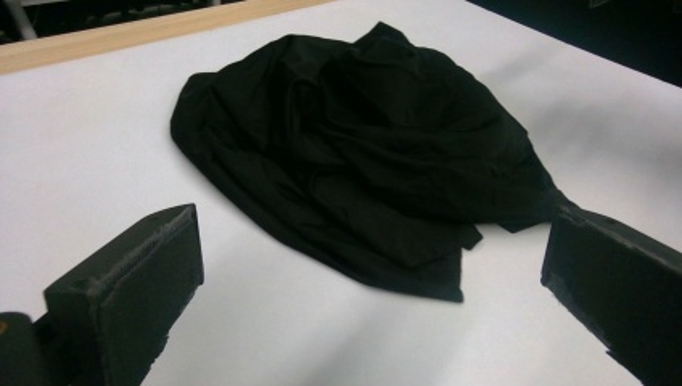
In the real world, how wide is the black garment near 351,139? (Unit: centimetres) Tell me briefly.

The real-world width of the black garment near 351,139 is close to 20.0 centimetres.

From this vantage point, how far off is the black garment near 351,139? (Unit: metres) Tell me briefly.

The black garment near 351,139 lies at roughly 0.213 metres from the camera.

